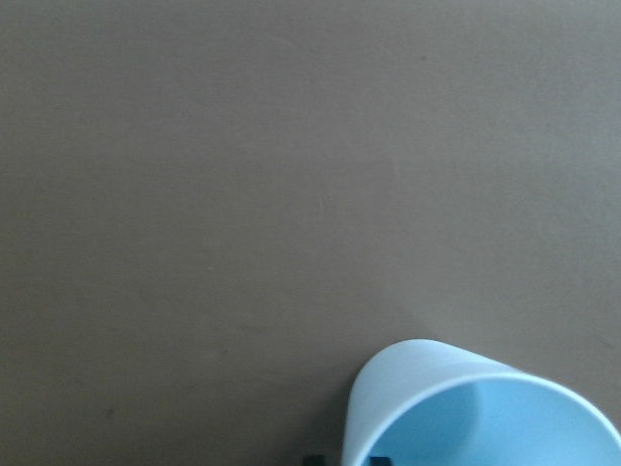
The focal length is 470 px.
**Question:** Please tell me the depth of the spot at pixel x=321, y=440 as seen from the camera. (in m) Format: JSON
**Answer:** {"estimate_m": 0.216}

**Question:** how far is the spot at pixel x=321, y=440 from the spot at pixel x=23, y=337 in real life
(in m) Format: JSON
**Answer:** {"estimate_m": 0.140}

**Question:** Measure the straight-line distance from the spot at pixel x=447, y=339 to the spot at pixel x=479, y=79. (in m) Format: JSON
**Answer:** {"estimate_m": 0.128}

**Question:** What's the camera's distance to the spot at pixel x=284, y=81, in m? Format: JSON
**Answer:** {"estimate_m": 0.220}

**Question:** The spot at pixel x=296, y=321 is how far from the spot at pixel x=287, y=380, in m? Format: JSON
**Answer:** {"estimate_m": 0.027}

